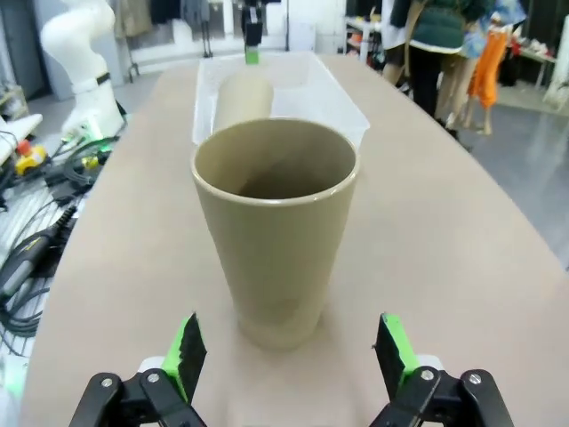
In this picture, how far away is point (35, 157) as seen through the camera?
65.9 cm

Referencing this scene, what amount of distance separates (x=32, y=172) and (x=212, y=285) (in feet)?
2.360

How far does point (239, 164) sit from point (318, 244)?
0.077 meters

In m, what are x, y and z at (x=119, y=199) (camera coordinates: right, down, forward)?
(-0.219, -0.034, 0.386)

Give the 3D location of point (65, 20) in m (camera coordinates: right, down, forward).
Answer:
(-0.513, -0.475, 0.512)

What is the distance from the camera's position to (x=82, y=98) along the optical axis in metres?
0.684

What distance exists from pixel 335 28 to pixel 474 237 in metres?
3.880

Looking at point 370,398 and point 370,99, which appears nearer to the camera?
point 370,398

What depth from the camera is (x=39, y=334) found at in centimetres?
23.7

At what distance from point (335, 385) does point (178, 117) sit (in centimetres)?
53.1

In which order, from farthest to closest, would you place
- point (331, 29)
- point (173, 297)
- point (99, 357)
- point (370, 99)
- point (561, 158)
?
point (331, 29) → point (561, 158) → point (370, 99) → point (173, 297) → point (99, 357)

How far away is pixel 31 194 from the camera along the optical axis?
0.635 m

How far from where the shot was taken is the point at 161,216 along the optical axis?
1.185 ft

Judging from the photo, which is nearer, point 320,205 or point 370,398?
point 320,205

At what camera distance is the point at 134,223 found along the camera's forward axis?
0.353m

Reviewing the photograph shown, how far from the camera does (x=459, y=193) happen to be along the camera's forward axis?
0.396 meters

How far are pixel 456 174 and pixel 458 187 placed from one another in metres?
0.033

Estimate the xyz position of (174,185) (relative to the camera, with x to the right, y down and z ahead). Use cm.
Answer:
(-14.6, -5.2, 40.7)

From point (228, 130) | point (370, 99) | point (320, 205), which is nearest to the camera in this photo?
point (320, 205)

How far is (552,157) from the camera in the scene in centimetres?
223.3

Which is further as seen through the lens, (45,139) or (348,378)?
(45,139)

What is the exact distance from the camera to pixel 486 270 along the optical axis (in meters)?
0.298

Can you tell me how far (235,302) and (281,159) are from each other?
0.335 ft
